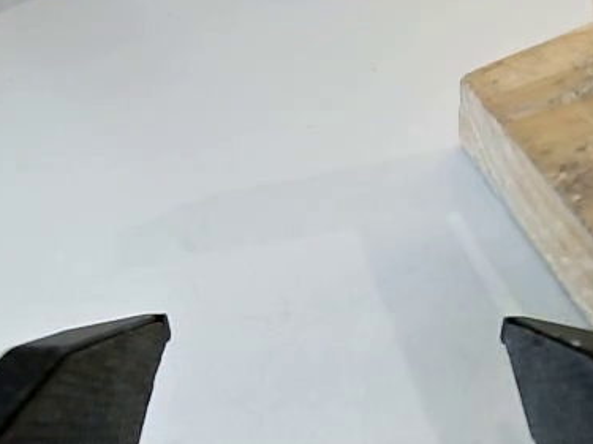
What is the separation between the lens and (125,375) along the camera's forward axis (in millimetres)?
83

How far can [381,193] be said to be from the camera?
0.16m

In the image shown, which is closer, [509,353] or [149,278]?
[509,353]

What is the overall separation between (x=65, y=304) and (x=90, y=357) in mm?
109

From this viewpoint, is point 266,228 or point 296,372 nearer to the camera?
point 296,372

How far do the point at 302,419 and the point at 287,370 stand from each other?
15 mm

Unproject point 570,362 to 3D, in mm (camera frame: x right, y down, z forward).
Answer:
(40, 21, 66)

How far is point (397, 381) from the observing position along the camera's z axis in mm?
110

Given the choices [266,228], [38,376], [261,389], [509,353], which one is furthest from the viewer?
[266,228]

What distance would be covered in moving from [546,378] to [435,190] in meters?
0.09

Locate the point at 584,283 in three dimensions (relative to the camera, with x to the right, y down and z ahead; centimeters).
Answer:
(6.0, 1.3, 9.5)

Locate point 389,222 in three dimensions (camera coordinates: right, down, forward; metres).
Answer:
(0.029, 0.000, 0.147)

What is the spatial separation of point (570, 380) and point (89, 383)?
7.2 centimetres

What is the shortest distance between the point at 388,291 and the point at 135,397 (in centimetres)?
7.2

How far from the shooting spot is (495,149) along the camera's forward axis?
12.2 centimetres

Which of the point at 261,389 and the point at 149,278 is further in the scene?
the point at 149,278

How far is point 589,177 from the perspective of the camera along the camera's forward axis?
0.317 feet

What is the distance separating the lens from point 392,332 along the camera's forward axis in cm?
12.0

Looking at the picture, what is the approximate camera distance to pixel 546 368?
0.07 m

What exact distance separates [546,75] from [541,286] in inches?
2.07

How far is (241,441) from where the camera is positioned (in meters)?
0.11

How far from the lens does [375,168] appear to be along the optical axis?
0.543 ft

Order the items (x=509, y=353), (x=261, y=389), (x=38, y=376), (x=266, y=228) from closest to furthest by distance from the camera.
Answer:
(x=38, y=376) → (x=509, y=353) → (x=261, y=389) → (x=266, y=228)
